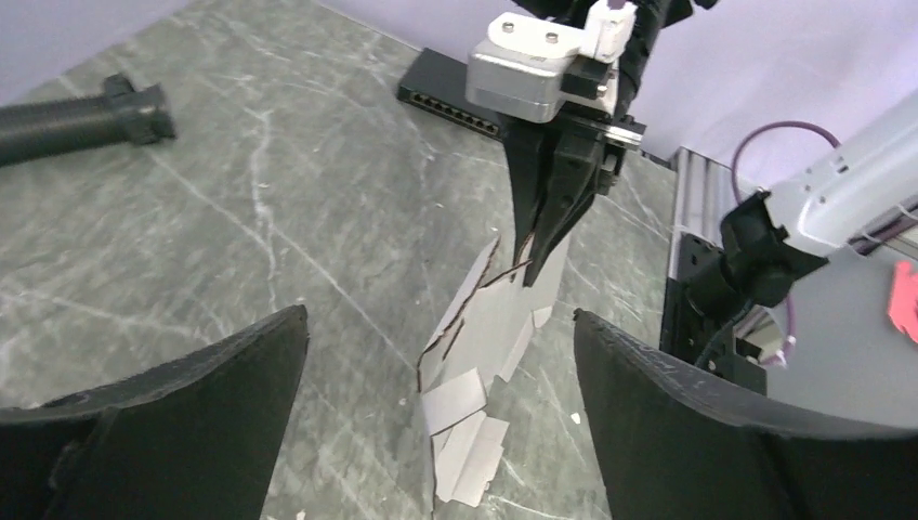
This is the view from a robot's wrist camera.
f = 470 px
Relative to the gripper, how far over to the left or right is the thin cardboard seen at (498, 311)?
right 3.2 centimetres

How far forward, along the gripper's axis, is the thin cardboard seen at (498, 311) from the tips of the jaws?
9.3 centimetres

